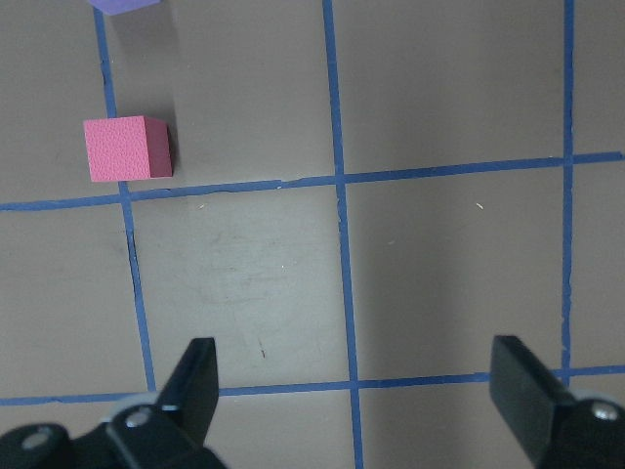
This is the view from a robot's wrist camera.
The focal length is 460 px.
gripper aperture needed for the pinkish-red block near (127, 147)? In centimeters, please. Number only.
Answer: 7.9
